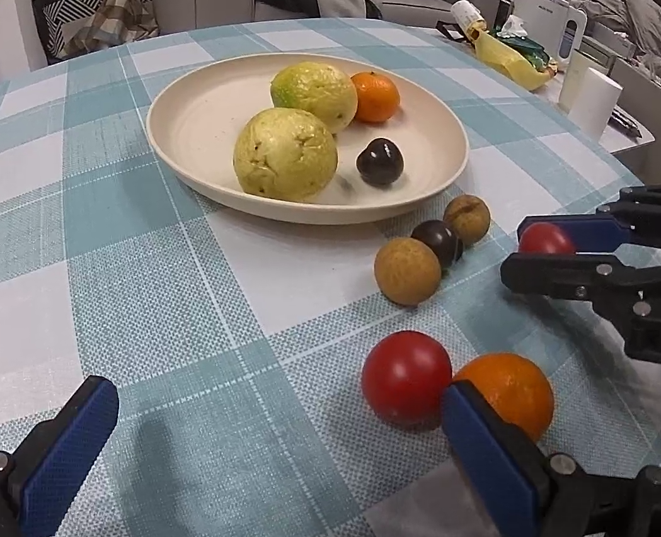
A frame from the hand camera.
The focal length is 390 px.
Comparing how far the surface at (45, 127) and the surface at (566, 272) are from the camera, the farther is the surface at (45, 127).
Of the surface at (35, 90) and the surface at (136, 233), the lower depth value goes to the surface at (136, 233).
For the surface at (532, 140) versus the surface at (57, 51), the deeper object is the surface at (57, 51).
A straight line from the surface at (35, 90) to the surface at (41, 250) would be 25.3 cm long.
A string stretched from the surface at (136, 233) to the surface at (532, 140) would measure 32.6 cm.
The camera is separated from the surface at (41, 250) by 15.5 cm.
